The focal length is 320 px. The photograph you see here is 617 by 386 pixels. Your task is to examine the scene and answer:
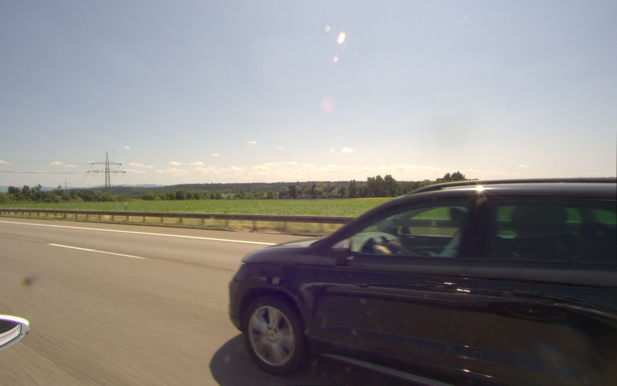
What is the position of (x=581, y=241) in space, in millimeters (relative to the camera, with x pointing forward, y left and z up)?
(1999, -1728, -260)

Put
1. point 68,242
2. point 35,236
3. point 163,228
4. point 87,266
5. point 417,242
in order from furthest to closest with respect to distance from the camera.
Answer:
1. point 163,228
2. point 35,236
3. point 68,242
4. point 87,266
5. point 417,242

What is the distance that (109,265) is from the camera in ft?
24.2

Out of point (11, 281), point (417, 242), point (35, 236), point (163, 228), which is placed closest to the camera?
point (417, 242)

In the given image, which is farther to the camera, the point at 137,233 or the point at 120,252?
the point at 137,233

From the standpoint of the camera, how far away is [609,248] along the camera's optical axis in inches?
74.1

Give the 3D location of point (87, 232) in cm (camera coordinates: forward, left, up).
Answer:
(1534, 1074, -156)

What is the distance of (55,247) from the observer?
1040 cm

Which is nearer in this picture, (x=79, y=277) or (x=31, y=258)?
(x=79, y=277)

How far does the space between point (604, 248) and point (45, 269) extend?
9296 mm

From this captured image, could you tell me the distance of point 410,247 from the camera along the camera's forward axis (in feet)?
9.00

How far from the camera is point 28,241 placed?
11.8m

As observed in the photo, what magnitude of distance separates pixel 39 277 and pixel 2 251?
16.5ft

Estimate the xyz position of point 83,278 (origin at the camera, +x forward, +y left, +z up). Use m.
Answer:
(6.18, 4.41, -1.50)

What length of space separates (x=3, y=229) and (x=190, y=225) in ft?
32.3

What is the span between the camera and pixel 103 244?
36.1ft

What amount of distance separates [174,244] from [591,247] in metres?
11.2

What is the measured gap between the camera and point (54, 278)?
622cm

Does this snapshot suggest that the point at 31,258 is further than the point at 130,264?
Yes

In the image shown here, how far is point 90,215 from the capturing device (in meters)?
26.1

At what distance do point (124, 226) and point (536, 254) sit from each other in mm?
20109

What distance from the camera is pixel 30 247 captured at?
404 inches

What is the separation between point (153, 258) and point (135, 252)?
5.20 ft
